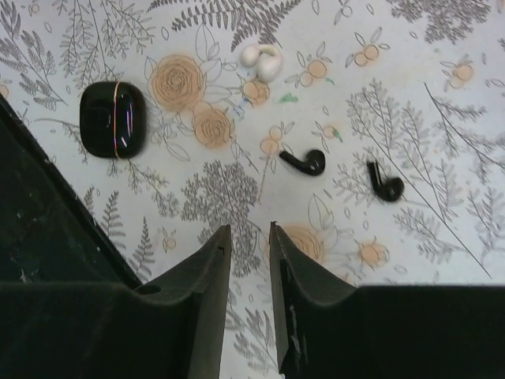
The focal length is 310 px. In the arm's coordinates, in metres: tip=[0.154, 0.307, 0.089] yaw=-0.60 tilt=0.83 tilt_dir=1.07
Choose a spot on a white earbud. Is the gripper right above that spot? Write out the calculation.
White earbud: at (265, 57)
Spot straight below the gripper: (263, 215)
Gap right in the picture ~ 0.002 m
Gap up in the picture ~ 0.108 m
Picture right, in the arm's axes = (cos(yaw), sin(yaw)) = (cos(-0.60), sin(-0.60)) = (0.825, -0.565)
Picture up, in the arm's axes = (-sin(yaw), cos(yaw)) = (0.565, 0.825)
Move = gap right * picture right + gap up * picture up = 0.002 * (0.825, -0.565) + 0.108 * (0.565, 0.825) = (0.063, 0.088) m
Goal = tip + move = (0.154, 0.307) + (0.063, 0.088) = (0.217, 0.395) m
Distance to move = sqrt(0.063**2 + 0.088**2) = 0.108 m
Lined up (within 0.02 m)? 0.108 >= 0.02, so no
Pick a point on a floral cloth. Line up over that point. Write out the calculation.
Floral cloth: at (393, 83)
Spot straight below the gripper: (263, 215)
Gap right in the picture ~ 0.087 m
Gap up in the picture ~ 0.090 m
Picture right, in the arm's axes = (cos(yaw), sin(yaw)) = (cos(-0.60), sin(-0.60)) = (0.825, -0.565)
Picture up, in the arm's axes = (-sin(yaw), cos(yaw)) = (0.565, 0.825)
Move = gap right * picture right + gap up * picture up = 0.087 * (0.825, -0.565) + 0.090 * (0.565, 0.825) = (0.123, 0.025) m
Goal = tip + move = (0.154, 0.307) + (0.123, 0.025) = (0.277, 0.332) m
Distance to move = sqrt(0.123**2 + 0.025**2) = 0.126 m
Already lined up (within 0.02 m)? 0.126 >= 0.02, so no
